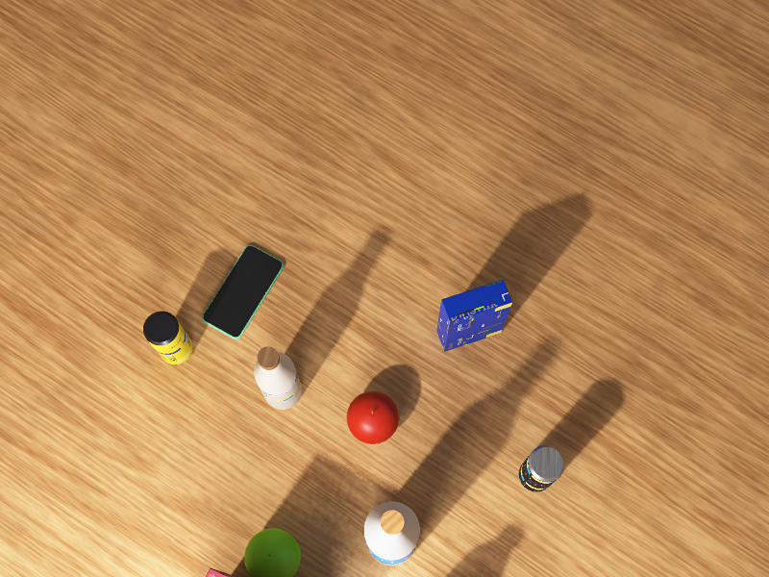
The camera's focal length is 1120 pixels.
**Question:** Let me know the depth of the phone. Round it.
**Answer:** It's 1.8m away.

**Question:** Compared to 0.12m, is the phone wider?
**Answer:** no

**Question:** Checking: how far is the box seen at (473, 314) from the phone seen at (242, 291)? Round it.
**Answer:** The distance is about 0.4m.

